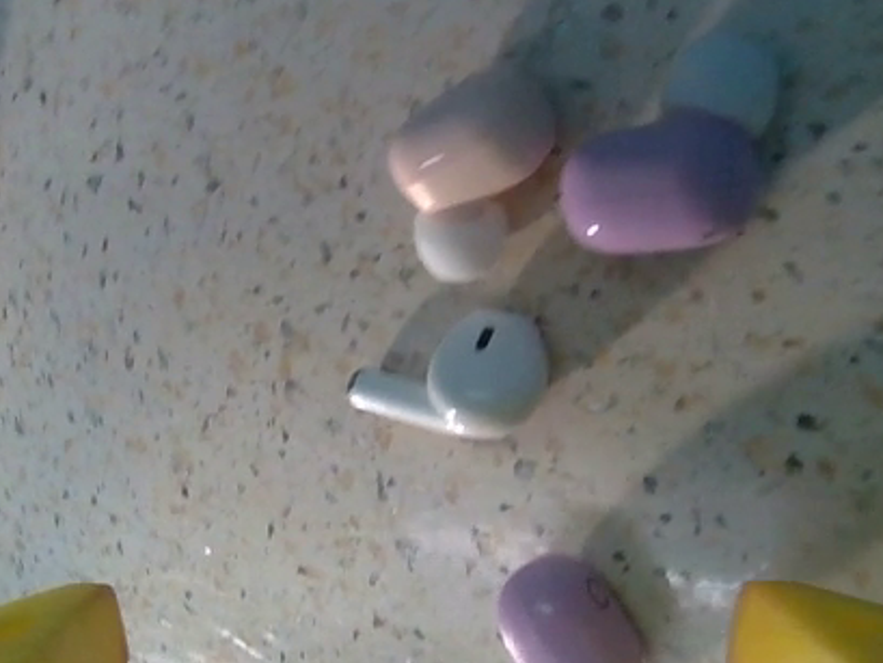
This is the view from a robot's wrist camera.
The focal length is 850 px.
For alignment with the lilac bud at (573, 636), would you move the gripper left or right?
right

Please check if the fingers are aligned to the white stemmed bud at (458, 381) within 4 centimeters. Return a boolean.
true

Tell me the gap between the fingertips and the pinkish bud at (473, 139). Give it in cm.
approx. 5.6 centimeters

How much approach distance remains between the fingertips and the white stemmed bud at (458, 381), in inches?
approx. 1.0 inches

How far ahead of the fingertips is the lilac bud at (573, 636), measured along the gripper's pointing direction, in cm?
approx. 1.0 centimeters

